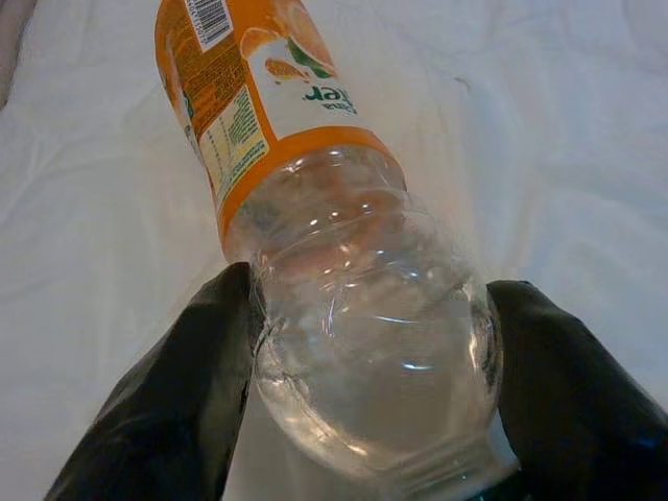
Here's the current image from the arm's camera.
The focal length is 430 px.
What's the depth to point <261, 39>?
11.9 cm
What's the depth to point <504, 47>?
15.8 cm
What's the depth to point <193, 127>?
12.5 cm
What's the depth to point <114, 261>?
15.6 cm
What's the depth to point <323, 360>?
8.6 cm
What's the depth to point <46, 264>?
16.4 cm
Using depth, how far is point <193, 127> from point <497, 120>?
9.9 cm
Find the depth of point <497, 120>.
14.5 cm
